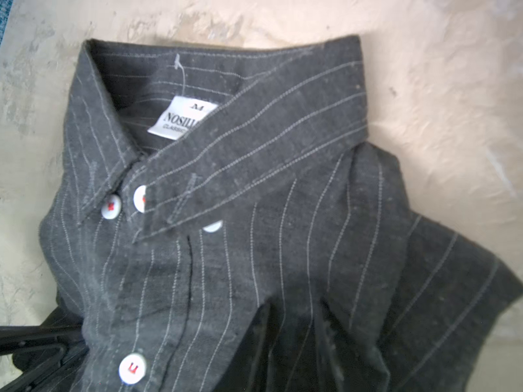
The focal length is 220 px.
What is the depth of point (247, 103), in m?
0.102
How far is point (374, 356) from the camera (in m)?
0.081
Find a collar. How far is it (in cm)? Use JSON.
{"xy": [288, 119], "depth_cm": 9.8}
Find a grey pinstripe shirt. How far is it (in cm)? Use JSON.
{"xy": [275, 168], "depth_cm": 9.9}
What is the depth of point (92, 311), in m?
0.122
